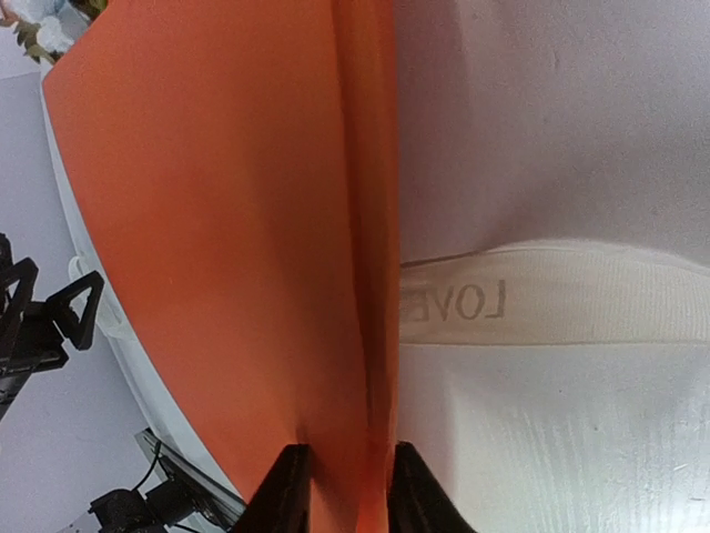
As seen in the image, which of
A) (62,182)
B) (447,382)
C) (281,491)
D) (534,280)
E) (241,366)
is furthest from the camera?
(62,182)

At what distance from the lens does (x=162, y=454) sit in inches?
20.30

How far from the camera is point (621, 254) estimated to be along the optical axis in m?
0.069

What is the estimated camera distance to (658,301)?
66mm

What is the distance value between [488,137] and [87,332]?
37.6 centimetres

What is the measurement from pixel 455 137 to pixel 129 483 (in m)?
0.770

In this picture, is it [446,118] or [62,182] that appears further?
[62,182]

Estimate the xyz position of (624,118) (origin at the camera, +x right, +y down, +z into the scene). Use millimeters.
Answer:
(57, -30, 60)

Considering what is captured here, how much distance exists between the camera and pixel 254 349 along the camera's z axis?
0.415ft

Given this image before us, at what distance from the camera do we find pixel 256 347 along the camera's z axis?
126 millimetres

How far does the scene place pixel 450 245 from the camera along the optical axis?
0.099 metres

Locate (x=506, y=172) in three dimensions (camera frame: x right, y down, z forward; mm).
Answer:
(37, -22, 82)

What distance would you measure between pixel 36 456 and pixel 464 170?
2.470 feet

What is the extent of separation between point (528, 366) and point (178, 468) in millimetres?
551

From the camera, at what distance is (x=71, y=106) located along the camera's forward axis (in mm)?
147

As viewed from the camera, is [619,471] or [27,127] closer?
[619,471]

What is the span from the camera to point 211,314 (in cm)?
13.6

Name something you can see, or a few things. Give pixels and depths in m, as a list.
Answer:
- cream ribbon [555,311]: 0.084 m
